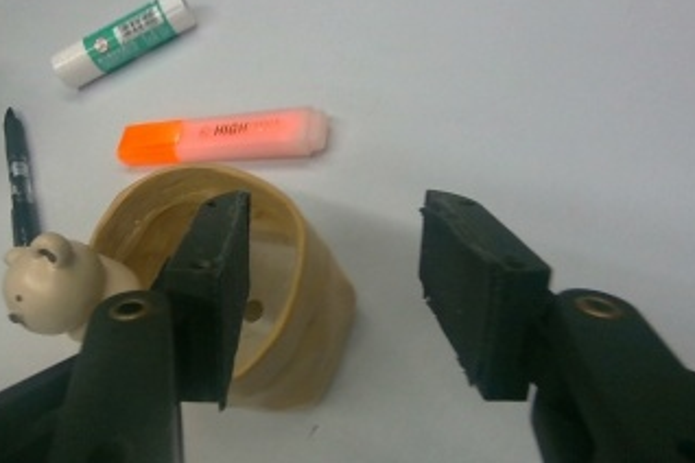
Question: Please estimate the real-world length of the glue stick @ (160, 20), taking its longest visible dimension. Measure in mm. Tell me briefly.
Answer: It's 96 millimetres long.

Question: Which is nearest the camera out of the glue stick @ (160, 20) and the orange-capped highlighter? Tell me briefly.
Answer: Pretty sure it's the orange-capped highlighter.

